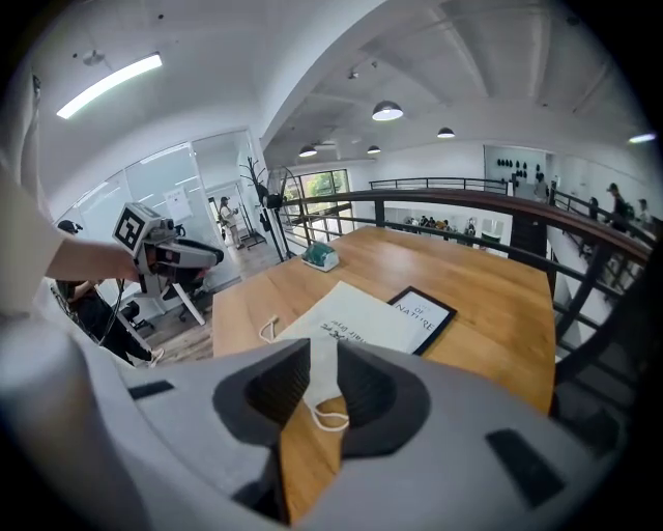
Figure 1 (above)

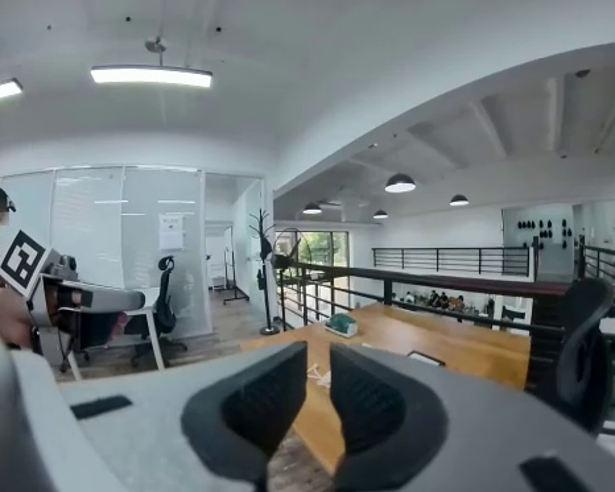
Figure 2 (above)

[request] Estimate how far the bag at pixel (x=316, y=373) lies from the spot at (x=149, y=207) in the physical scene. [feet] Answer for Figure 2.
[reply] 9.1 ft.
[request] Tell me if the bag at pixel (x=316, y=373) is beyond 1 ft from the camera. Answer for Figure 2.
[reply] Yep.
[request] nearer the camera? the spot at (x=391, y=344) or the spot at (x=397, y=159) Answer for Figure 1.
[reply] The spot at (x=391, y=344).
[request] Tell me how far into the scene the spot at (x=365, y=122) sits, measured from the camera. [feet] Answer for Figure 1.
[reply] 14.2 ft.
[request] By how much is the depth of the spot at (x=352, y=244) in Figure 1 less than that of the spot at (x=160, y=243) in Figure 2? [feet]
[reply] 4.9 ft.
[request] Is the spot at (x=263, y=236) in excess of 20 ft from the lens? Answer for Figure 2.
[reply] Nope.
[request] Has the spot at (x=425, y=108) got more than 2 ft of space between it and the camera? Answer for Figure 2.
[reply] Yep.
